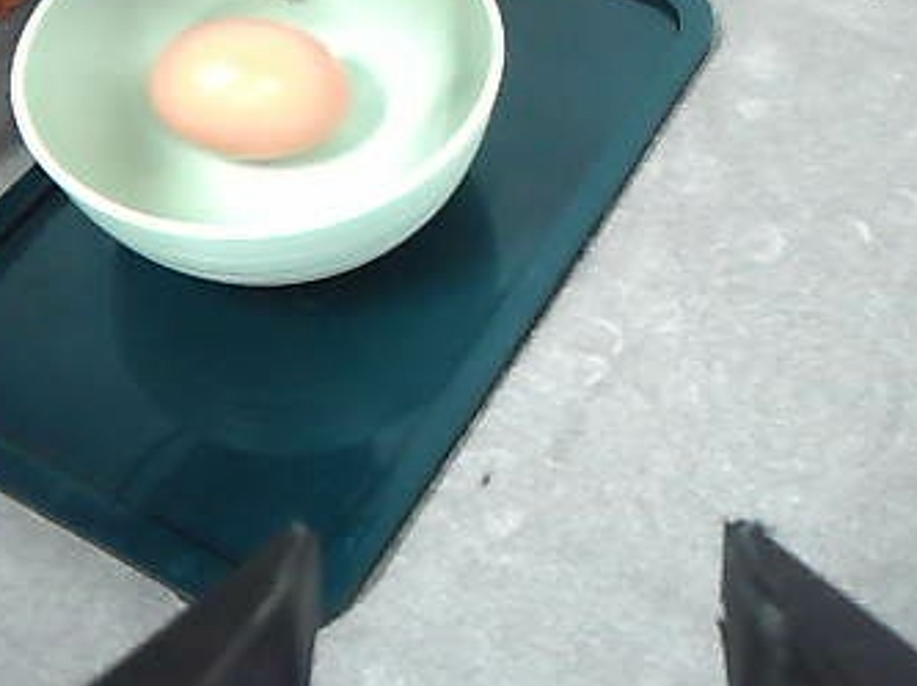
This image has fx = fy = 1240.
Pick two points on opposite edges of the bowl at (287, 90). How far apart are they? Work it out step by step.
True size ≈ 12.5 cm
Opposite edges: (46, 168), (499, 23)
Size in pixels = √((499 - 46)² + (168 - 23)²) = 476 px
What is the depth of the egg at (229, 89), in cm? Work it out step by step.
True size ≈ 5.9 cm
Opposite edges: (150, 89), (348, 89)
Size in pixels = 348 - 150 = 198 px
Depth = focal length · true size / size in pixels = 1240 · 5.9 / 198 = 36.9 cm
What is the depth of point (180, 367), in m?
0.36
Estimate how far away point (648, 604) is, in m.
0.32
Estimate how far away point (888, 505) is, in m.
0.34
